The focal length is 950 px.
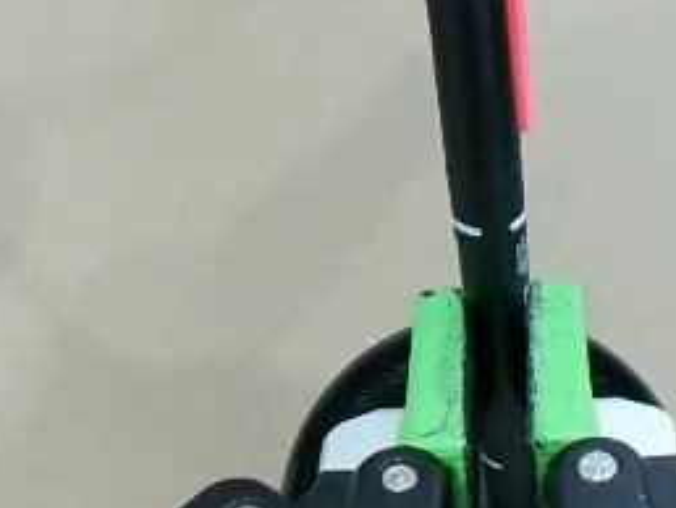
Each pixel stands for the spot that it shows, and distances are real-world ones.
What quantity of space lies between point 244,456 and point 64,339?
0.079m

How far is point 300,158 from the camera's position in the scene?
1.096 feet

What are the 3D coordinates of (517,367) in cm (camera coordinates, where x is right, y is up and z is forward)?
(2.4, -1.6, 12.9)

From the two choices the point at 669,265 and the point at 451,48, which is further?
the point at 669,265

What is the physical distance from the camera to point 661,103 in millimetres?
316

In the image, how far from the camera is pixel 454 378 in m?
0.122

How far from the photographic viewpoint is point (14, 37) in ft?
1.256

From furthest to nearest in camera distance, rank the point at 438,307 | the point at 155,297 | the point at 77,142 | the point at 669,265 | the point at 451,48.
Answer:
the point at 77,142
the point at 155,297
the point at 669,265
the point at 438,307
the point at 451,48

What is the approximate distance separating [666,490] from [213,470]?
0.711 ft

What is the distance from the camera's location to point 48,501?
11.88 inches

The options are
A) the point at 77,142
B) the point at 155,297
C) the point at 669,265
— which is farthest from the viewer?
the point at 77,142

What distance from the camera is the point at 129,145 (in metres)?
0.350

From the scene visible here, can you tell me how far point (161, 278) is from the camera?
0.325m

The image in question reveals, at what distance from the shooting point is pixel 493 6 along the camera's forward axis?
98 millimetres

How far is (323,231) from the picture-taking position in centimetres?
32.1

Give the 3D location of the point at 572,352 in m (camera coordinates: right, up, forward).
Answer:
(0.031, -0.013, 0.122)

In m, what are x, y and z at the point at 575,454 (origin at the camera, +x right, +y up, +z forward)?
(0.026, -0.023, 0.103)

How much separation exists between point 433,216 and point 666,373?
92 mm

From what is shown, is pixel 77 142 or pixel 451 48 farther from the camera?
pixel 77 142

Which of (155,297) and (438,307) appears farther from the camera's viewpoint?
(155,297)

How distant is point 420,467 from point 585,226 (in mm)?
215

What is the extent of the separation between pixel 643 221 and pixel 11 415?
0.225 meters

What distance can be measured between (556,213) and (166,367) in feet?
0.457
